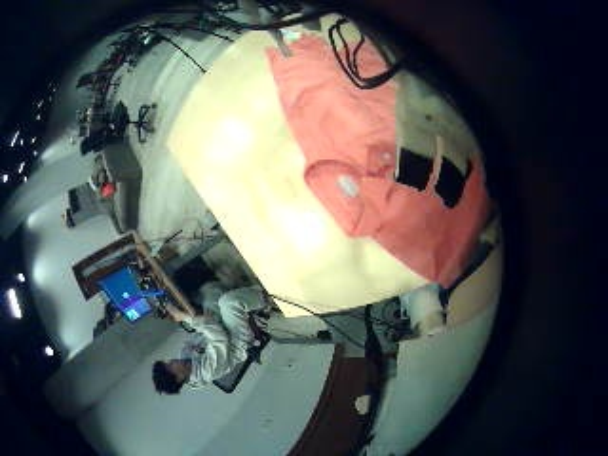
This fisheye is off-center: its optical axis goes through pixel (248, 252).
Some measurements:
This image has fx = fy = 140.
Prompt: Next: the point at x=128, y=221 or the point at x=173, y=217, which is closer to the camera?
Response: The point at x=173, y=217

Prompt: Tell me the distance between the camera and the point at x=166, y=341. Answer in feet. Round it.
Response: Around 6ft

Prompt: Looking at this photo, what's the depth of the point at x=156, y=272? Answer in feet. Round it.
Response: Around 3ft

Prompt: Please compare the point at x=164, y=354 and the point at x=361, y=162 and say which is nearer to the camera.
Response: The point at x=361, y=162

